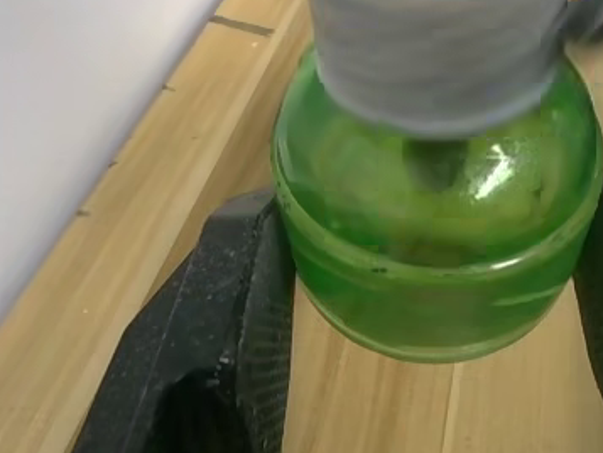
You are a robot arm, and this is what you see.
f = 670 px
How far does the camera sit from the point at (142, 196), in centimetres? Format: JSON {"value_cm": 33.1}
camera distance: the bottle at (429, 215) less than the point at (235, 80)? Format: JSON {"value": true}
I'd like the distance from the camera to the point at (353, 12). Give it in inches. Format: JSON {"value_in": 2.4}
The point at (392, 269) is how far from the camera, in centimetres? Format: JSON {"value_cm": 7.7}
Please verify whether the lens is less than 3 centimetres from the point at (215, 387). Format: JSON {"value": false}
